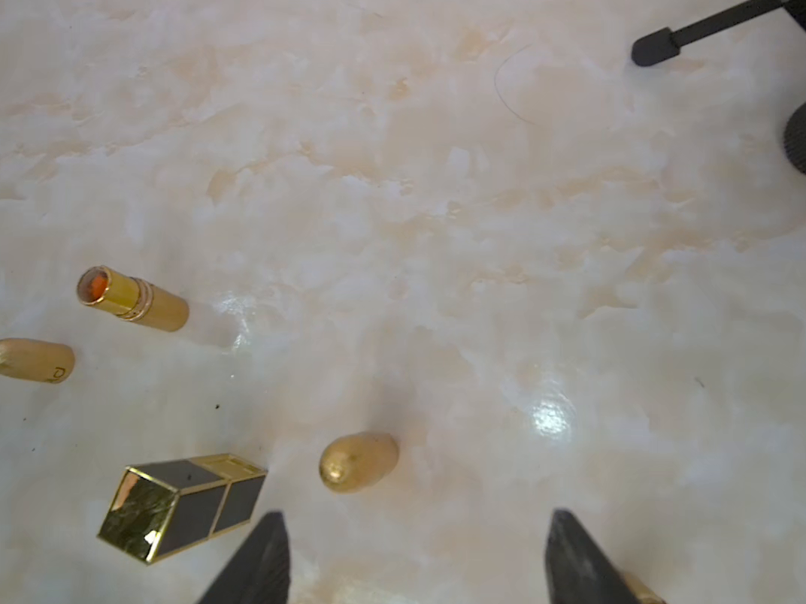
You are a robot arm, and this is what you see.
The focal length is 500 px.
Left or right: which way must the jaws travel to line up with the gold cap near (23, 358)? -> Left
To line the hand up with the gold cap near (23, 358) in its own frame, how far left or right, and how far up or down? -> 18.9 cm left / 5.9 cm down
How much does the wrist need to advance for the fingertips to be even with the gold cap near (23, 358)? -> Around 13.2 cm
